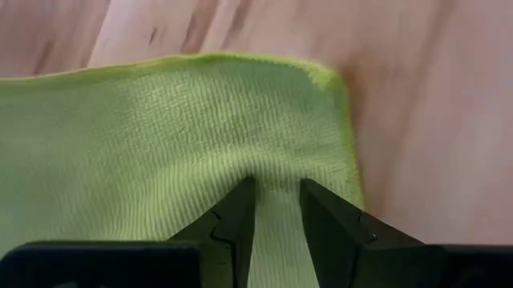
gripper to the green towel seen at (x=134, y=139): go left or go right?
Left.

Looking through the gripper camera, what's the vertical distance between the gripper's aim line and the green towel? (Unit: millimeters)
19 millimeters up.

How far is the green towel in front of your fingers, counting only the gripper's forward direction? (Unit: millimeters)
Approx. 11 millimeters.

